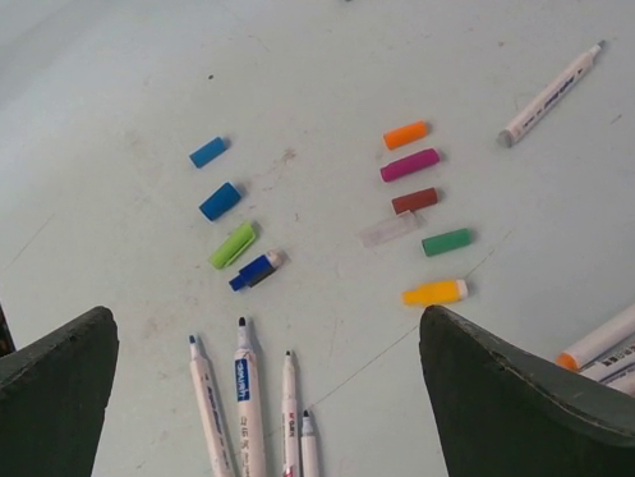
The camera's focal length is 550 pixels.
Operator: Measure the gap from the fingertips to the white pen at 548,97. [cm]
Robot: 34 cm
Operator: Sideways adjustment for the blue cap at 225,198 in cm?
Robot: left by 3 cm
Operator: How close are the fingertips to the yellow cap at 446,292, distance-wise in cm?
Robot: 24 cm
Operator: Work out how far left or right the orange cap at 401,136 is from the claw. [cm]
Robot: right by 10 cm
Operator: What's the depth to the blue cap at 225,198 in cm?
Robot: 43 cm
